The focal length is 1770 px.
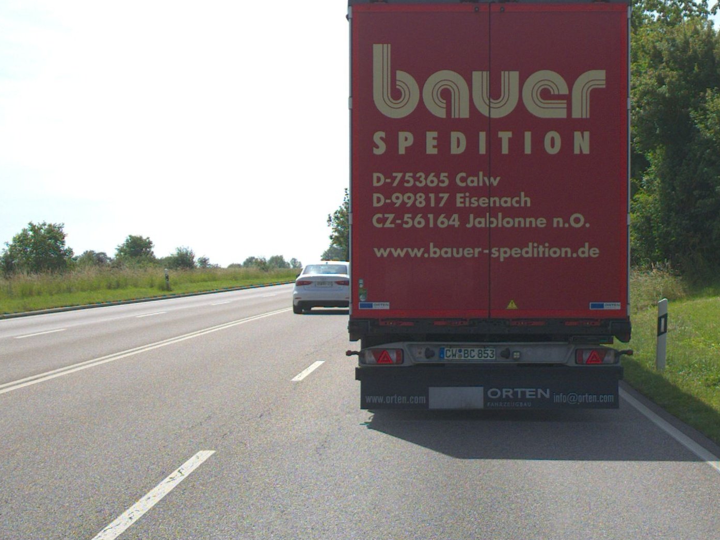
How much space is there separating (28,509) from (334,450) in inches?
142

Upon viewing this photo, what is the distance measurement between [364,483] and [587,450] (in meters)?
2.73

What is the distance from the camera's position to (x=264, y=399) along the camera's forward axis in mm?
18466

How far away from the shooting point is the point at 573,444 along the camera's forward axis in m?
14.3

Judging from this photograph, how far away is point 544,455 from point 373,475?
71.8 inches

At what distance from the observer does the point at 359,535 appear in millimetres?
9602

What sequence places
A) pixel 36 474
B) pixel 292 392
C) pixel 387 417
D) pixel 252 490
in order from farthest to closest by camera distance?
pixel 292 392
pixel 387 417
pixel 36 474
pixel 252 490

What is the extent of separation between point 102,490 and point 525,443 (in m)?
4.05

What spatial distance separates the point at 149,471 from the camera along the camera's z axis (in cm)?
1243

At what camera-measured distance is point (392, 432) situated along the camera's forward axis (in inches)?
597

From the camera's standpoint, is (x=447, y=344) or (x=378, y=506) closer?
(x=378, y=506)

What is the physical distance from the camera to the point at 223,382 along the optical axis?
2114cm

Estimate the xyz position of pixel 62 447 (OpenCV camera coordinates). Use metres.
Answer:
(-2.35, 1.39, 14.03)

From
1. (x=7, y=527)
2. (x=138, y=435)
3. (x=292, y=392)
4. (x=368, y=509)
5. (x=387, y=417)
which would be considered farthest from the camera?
(x=292, y=392)

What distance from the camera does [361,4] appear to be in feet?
49.8

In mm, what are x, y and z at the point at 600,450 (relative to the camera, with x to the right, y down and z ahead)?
(1876, 1404, 13786)

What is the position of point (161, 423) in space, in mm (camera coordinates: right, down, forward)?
(-1784, 1370, 15998)

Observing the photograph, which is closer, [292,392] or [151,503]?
[151,503]

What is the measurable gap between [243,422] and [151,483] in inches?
167

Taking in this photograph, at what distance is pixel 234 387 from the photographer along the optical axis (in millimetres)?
20150

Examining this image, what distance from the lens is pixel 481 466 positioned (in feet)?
41.9

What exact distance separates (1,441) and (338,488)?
13.0ft

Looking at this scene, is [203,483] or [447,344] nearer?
[203,483]
